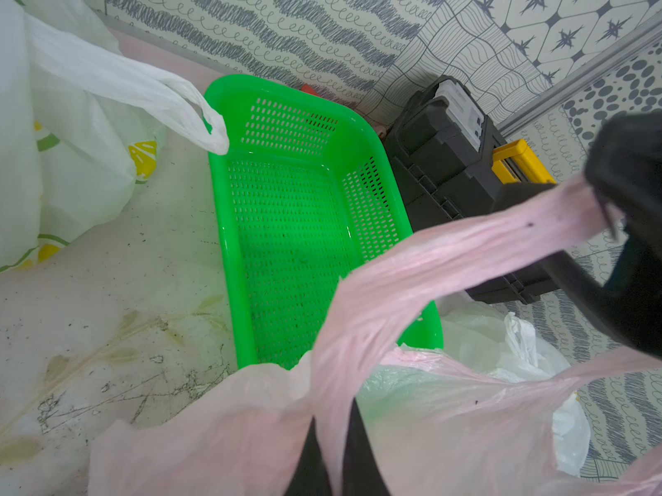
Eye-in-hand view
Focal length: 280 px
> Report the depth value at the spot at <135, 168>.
24.2 centimeters
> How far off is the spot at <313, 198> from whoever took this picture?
44.5 centimeters
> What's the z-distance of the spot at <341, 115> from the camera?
41.0 centimeters
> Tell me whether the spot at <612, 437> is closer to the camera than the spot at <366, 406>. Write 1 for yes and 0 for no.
0
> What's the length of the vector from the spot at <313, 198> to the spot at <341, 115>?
12.3 centimeters
